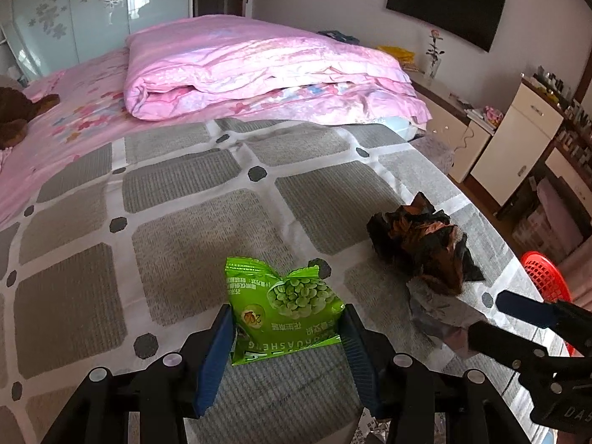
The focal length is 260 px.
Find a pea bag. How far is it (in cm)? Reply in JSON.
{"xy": [294, 312], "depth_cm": 11.4}
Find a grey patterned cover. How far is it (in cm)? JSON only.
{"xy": [109, 268], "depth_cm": 15.5}
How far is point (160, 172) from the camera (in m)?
0.22
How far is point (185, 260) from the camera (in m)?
0.17
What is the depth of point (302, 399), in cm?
12.8
